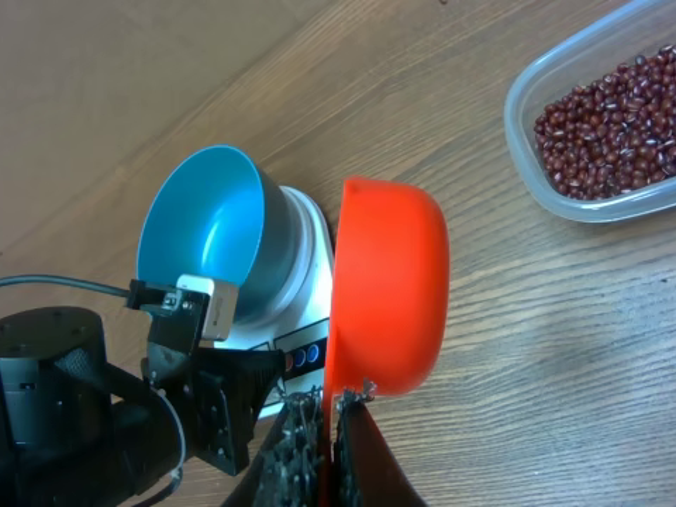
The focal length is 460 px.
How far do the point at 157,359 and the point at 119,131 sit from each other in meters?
0.474

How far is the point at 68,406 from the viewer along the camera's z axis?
0.733 feet

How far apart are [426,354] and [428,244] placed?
26 millimetres

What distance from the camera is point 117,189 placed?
0.708m

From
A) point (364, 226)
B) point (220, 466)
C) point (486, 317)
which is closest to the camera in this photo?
point (364, 226)

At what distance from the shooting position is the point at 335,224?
438 millimetres

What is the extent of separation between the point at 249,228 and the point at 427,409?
0.765ft

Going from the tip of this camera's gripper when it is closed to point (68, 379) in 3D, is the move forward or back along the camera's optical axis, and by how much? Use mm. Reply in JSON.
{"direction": "forward", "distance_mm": 125}

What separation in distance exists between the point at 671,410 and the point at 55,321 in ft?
1.138

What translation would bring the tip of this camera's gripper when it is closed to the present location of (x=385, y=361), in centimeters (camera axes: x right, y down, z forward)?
(1.1, -0.9, 1.2)

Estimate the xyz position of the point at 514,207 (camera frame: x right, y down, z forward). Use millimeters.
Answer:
(134, -35, 346)

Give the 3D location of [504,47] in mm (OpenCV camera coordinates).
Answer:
(142, -175, 386)

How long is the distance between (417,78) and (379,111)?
0.154 ft

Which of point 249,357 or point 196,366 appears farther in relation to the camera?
point 249,357

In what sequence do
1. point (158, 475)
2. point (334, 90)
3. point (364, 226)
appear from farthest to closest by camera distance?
1. point (334, 90)
2. point (158, 475)
3. point (364, 226)

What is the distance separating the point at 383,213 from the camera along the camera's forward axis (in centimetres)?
11.3

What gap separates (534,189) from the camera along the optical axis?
10.64 inches

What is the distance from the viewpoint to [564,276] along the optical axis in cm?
31.4

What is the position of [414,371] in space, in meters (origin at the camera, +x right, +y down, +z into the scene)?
(0.018, 0.028, 0.110)

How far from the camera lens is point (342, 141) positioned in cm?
46.4

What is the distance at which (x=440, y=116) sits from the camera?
405 mm

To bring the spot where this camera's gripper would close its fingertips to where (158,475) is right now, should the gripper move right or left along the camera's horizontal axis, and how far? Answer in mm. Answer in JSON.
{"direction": "left", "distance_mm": 110}

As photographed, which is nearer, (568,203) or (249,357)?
(568,203)

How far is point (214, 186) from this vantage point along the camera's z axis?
446mm

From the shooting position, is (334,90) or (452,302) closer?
(452,302)

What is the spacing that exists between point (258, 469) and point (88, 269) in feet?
2.410

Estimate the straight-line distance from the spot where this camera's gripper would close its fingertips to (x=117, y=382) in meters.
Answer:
0.211
